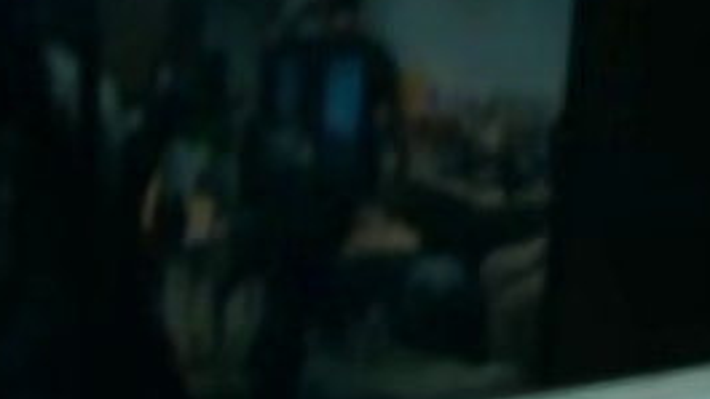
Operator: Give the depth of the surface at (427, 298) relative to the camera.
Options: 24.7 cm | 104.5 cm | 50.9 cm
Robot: 50.9 cm
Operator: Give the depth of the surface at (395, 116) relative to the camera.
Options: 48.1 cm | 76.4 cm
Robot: 48.1 cm
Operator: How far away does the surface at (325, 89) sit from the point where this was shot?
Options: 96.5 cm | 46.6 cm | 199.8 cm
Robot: 46.6 cm
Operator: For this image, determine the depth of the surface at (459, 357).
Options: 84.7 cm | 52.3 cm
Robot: 52.3 cm
